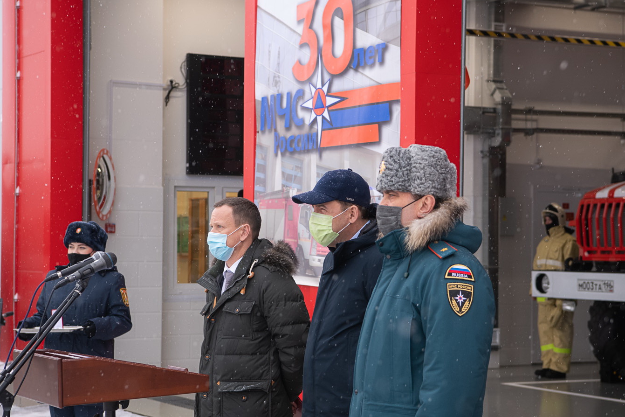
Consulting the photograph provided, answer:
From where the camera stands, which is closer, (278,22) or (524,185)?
(278,22)

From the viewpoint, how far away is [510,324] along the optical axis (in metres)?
11.5

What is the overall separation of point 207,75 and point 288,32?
14.6 feet

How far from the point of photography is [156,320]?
9.44 meters

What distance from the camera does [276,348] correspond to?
3.60m

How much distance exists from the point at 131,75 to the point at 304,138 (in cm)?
444

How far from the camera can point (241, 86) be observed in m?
10.3

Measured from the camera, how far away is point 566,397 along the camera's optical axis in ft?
28.4

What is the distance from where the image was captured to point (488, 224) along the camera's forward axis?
37.1 ft

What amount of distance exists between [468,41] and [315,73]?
21.3 feet

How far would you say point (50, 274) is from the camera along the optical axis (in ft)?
11.0

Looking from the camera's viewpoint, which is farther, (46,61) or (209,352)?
(46,61)

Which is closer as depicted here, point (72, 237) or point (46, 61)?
point (72, 237)

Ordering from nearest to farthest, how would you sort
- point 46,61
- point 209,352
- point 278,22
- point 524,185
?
point 209,352 < point 278,22 < point 46,61 < point 524,185

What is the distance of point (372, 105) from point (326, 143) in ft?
1.70

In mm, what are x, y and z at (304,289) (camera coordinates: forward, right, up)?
(5455, -50, -513)

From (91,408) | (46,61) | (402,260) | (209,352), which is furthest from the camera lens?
(46,61)

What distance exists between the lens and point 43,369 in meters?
3.12

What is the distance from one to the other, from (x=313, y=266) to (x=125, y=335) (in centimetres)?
443

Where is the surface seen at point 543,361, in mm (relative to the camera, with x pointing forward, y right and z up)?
(10372, 2787, -1845)

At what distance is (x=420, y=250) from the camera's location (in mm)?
2533

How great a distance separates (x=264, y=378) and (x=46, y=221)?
18.7 ft

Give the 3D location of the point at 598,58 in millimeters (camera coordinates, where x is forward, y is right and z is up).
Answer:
(12313, 4071, 2135)
